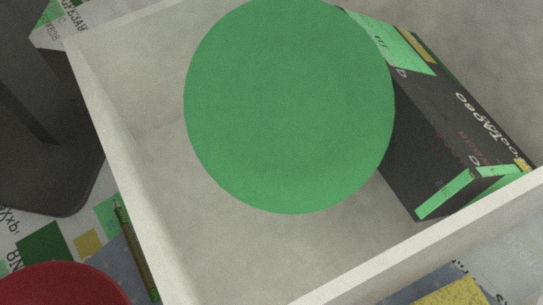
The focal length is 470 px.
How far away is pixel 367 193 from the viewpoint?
0.505 meters

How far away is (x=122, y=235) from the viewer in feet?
1.637

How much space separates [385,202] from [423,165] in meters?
0.131

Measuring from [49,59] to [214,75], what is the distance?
0.356 meters

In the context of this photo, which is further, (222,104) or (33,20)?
(33,20)

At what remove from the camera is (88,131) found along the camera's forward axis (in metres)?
0.554

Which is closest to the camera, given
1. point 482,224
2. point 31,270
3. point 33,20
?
point 482,224

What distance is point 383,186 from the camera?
508 mm

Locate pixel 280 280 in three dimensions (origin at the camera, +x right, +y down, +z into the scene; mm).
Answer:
(9, 128, 465)

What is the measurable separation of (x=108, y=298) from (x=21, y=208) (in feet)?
0.526

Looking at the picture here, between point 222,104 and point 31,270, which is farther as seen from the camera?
point 31,270

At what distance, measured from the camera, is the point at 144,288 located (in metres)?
0.471

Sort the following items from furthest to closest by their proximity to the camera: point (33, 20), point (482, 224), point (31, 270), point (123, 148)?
point (33, 20)
point (31, 270)
point (123, 148)
point (482, 224)

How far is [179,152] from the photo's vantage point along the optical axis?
541 mm

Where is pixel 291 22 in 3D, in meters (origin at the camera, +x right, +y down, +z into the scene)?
(0.016, -0.105, 0.377)

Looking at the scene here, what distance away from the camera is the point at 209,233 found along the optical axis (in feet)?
1.615

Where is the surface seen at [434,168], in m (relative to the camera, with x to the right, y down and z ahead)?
(0.129, 0.013, 0.368)

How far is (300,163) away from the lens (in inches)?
15.24

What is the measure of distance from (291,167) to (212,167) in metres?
0.068

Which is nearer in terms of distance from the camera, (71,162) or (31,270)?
(31,270)

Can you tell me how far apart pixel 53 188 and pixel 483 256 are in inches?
18.29

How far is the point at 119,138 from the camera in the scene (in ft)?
1.306

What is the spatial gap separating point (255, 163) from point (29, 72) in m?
0.268
